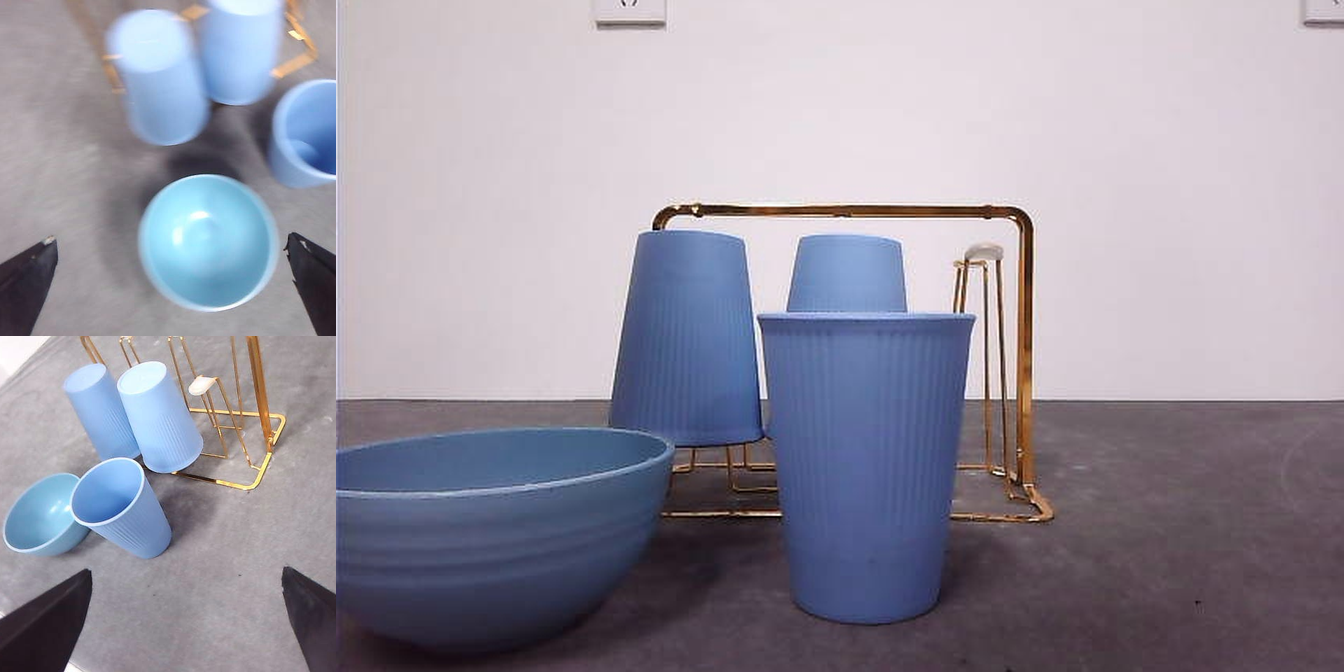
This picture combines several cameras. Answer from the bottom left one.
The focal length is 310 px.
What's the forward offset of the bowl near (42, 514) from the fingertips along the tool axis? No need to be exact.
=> ~12 in
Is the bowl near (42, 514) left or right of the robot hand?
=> Left
